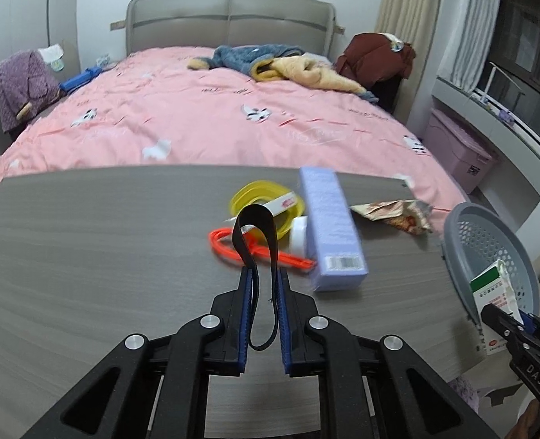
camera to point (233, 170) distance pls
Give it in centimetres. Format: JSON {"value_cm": 31}
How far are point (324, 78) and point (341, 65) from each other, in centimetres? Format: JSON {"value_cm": 63}
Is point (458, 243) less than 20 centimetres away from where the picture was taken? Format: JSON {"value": false}
